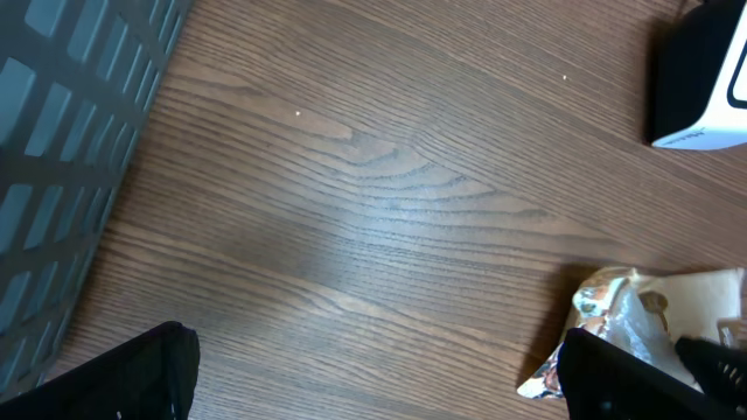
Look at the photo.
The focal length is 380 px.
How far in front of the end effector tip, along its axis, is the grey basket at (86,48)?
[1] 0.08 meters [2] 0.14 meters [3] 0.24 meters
1
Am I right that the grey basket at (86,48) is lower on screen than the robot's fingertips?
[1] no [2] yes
1
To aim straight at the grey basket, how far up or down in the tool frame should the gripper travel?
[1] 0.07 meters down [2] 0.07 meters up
2
